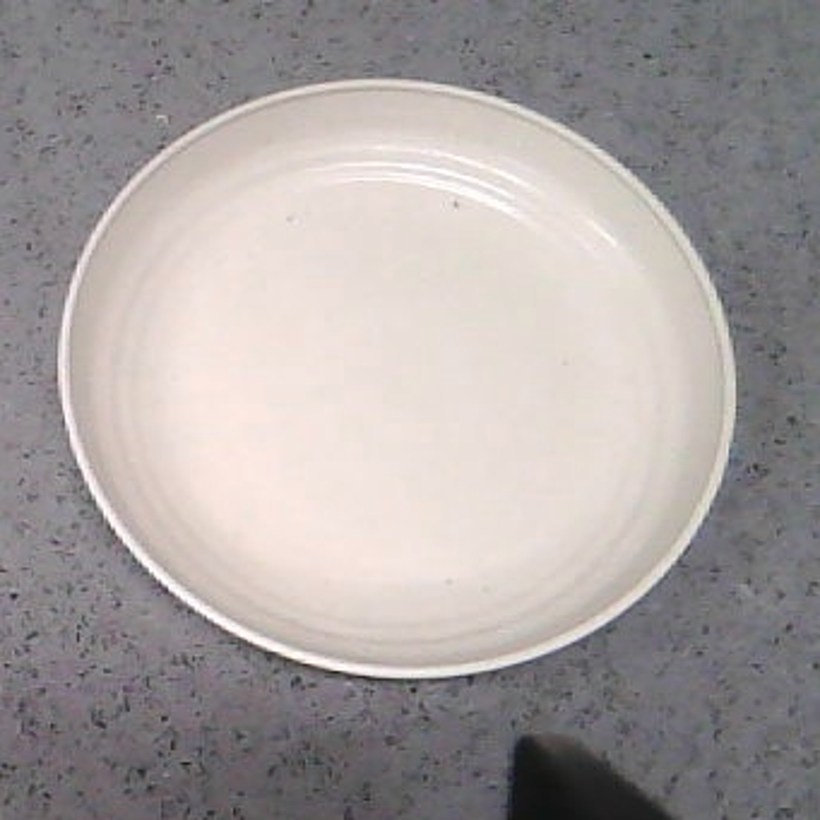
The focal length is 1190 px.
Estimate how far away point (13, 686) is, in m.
0.339
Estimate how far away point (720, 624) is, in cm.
34.7
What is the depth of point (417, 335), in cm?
37.3
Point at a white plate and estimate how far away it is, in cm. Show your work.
Pixel: (397, 385)
Endpoints: (61, 377), (732, 377)
Apparent span = 732 - 61 = 671 px
Actual span ≈ 19.3 cm
Distance from the camera = focal length * actual span / apparent span = 1190 * 19.3 / 671 = 34.2 cm
